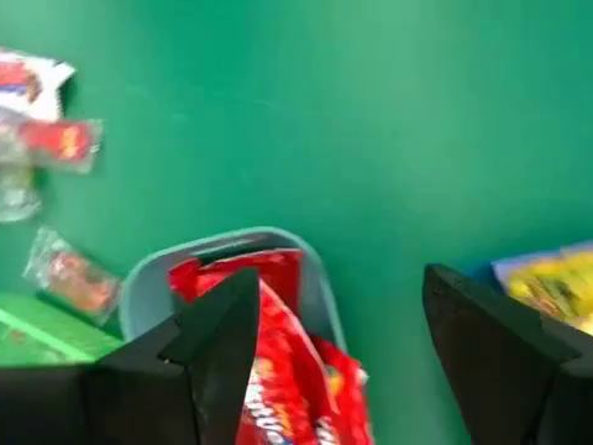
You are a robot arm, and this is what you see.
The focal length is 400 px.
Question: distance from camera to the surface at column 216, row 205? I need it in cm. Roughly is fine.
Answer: 26

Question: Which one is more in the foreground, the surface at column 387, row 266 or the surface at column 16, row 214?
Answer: surface at column 387, row 266

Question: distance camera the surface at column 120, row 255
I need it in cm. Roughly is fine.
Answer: 27

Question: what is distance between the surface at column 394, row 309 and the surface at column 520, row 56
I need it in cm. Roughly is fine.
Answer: 16

